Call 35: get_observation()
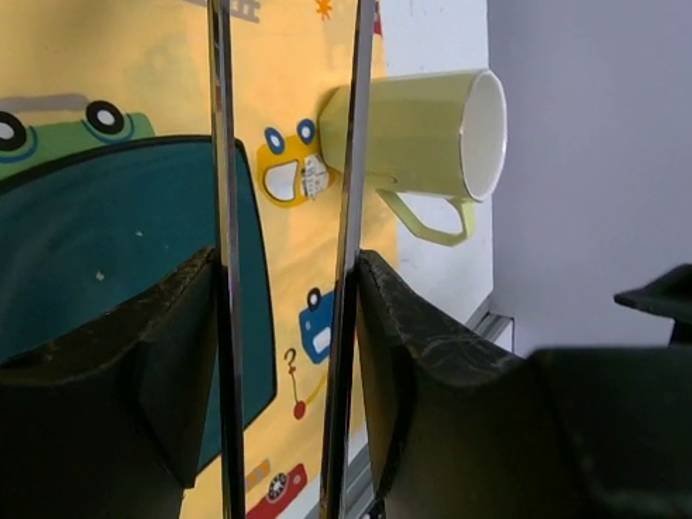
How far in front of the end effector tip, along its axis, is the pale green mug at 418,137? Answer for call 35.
6.3 inches.

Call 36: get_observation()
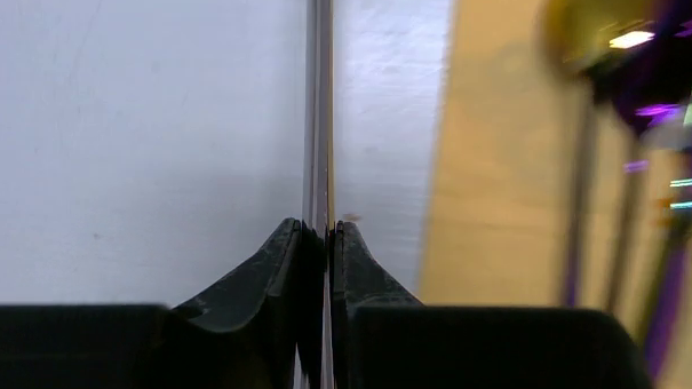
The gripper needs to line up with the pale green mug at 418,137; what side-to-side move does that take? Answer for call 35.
Right: 2.8 inches.

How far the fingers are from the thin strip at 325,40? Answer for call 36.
3.1 inches.

